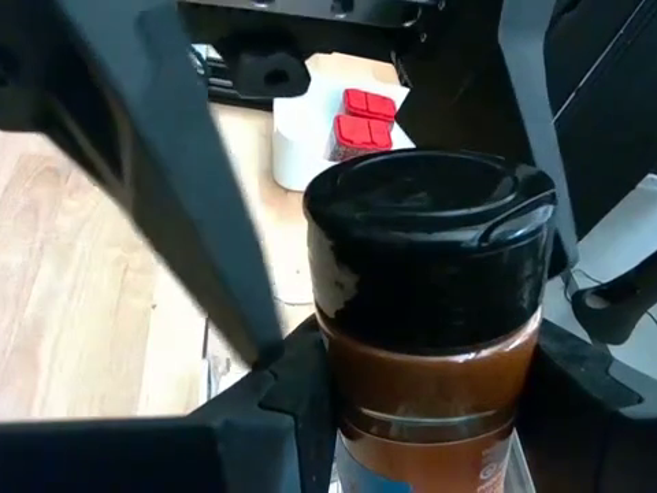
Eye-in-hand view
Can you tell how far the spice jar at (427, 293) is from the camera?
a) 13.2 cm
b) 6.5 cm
b) 6.5 cm
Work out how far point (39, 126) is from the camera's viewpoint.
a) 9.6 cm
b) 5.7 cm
a) 9.6 cm
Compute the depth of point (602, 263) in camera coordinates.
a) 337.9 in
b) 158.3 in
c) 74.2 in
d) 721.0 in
c) 74.2 in
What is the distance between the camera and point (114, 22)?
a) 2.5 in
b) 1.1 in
a) 2.5 in
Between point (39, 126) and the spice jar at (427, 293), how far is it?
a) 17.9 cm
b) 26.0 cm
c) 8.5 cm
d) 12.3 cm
c) 8.5 cm
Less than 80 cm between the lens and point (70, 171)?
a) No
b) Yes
b) Yes
